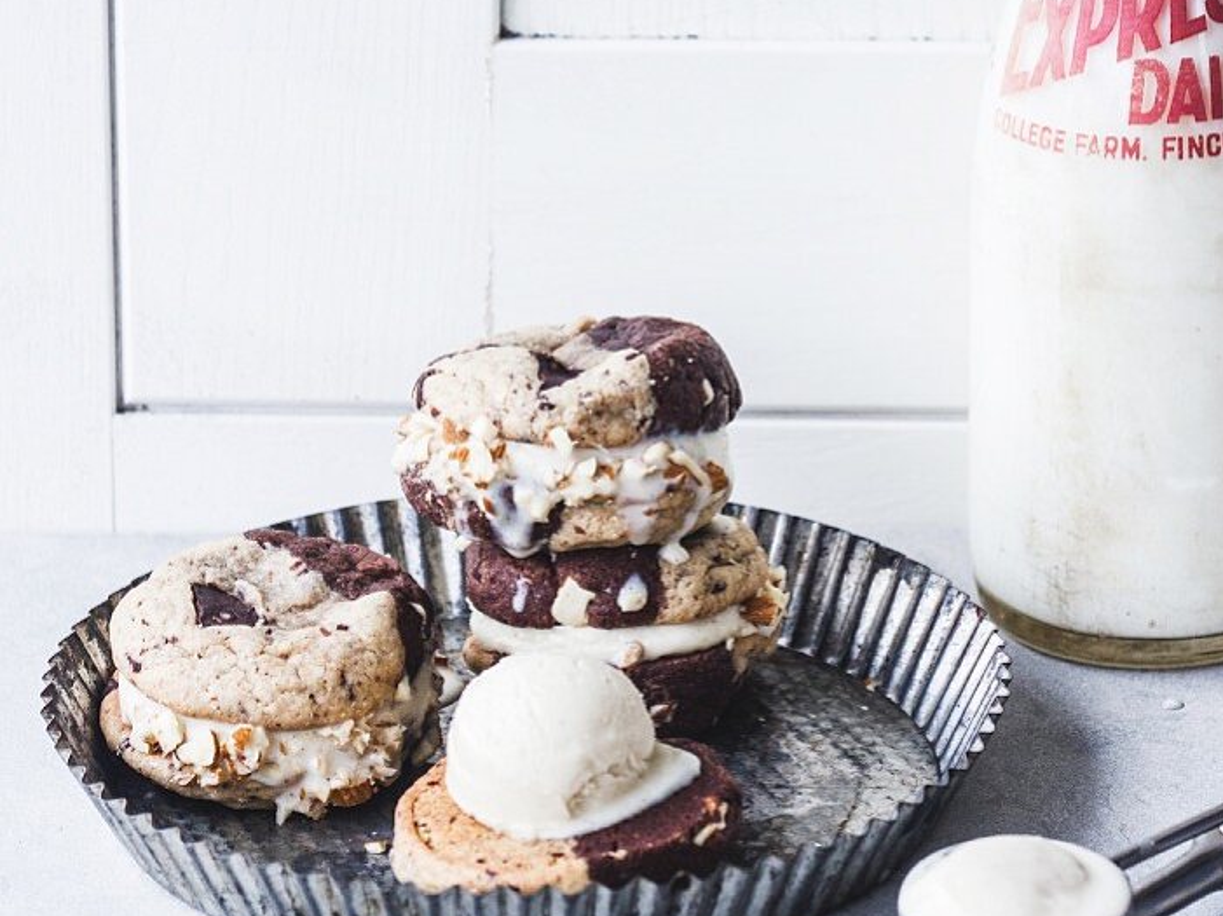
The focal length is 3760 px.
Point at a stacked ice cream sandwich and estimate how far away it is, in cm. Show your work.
Position in the image: (597, 505)
Edge pixels: (485, 342), (728, 700)
Span in pixels = √((728 - 485)² + (700 - 342)²) = 433 px
Actual span ≈ 9.2 cm
Distance = focal length × actual span / span in pixels = 3760 × 9.2 / 433 = 79.9 cm
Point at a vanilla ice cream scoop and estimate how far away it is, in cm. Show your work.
Position in the image: (557, 751)
Edge pixels: (447, 740), (698, 763)
Span in pixels = √((698 - 447)² + (763 - 740)²) = 252 px
Actual span ≈ 5.0 cm
Distance = focal length × actual span / span in pixels = 3760 × 5.0 / 252 = 74.6 cm
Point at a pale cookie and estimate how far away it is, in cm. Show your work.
Position in the image: (567, 861)
Edge pixels: (389, 857), (740, 822)
Span in pixels = √((740 - 389)² + (857 - 822)²) = 353 px
Actual span ≈ 6.8 cm
Distance = focal length × actual span / span in pixels = 3760 × 6.8 / 353 = 72.4 cm
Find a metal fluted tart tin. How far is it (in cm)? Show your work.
Position in the image: (787, 756)
Edge pixels: (128, 848), (995, 717)
Span in pixels = √((995 - 128)² + (848 - 717)²) = 877 px
Actual span ≈ 18.2 cm
Distance = focal length × actual span / span in pixels = 3760 × 18.2 / 877 = 78.0 cm
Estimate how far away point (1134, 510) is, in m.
0.838
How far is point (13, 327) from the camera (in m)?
0.922
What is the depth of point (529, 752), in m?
0.733
